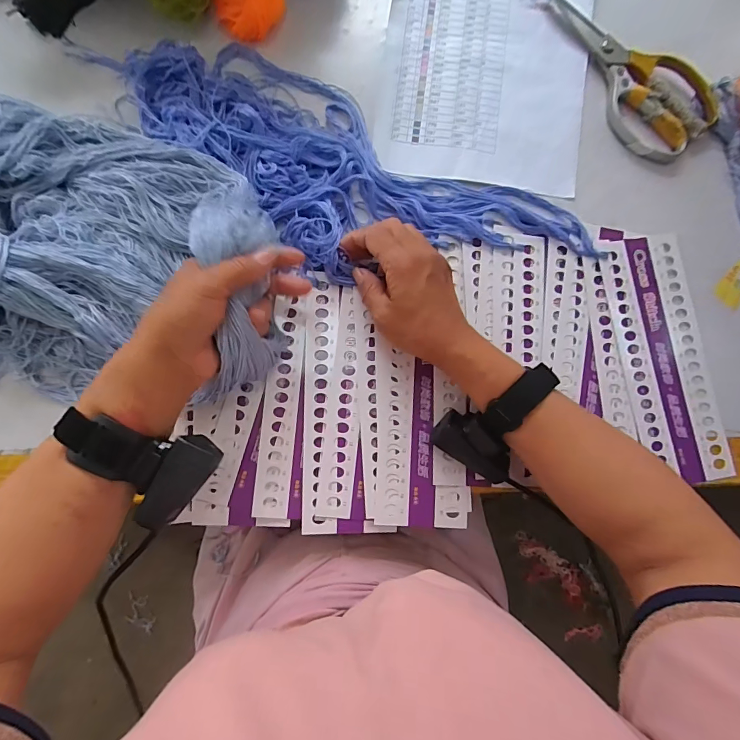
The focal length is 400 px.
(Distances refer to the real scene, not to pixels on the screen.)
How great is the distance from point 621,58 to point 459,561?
0.56 m

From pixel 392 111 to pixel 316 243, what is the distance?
0.560ft

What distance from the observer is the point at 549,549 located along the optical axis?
3.314 ft

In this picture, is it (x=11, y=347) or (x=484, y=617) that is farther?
(x=11, y=347)

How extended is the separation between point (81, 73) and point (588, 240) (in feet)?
1.74

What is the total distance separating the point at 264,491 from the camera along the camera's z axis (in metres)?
0.35

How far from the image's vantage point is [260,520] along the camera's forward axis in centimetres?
34.5

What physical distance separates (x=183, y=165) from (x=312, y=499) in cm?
31.5

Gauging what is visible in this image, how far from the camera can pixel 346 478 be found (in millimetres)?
354

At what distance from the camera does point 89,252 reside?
1.108 ft

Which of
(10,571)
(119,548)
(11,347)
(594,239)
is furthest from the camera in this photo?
(119,548)

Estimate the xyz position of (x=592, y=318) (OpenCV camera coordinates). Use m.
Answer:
(0.216, -0.049, 0.395)

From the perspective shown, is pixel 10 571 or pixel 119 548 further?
pixel 119 548

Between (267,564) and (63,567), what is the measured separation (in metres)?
0.19

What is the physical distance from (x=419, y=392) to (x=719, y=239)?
35.1 cm

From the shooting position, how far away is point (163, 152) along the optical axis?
354mm

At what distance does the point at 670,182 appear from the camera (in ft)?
1.41

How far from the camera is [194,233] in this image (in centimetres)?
30.1

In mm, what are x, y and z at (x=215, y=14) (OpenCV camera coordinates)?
(-156, -355, 418)

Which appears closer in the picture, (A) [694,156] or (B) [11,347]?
(B) [11,347]

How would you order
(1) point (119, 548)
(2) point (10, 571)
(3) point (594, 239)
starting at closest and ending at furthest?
(2) point (10, 571)
(3) point (594, 239)
(1) point (119, 548)

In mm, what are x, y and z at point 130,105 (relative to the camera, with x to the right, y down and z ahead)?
(-240, -262, 407)

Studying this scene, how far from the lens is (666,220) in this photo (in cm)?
41.8
